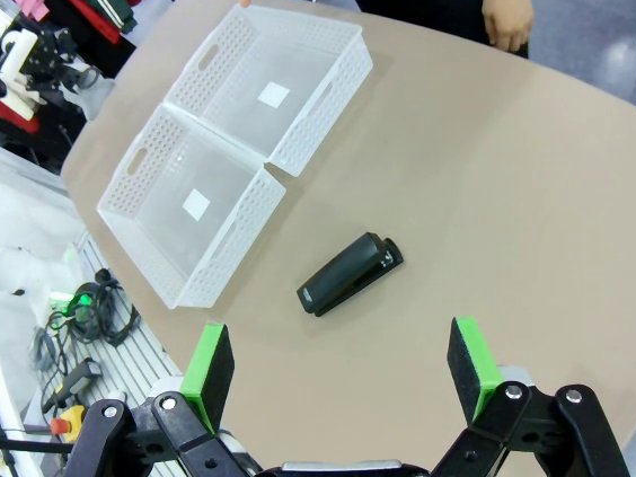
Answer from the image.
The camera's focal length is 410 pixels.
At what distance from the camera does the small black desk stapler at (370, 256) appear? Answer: Close to 416 mm.
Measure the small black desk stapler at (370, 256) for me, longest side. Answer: It's about 119 mm long.
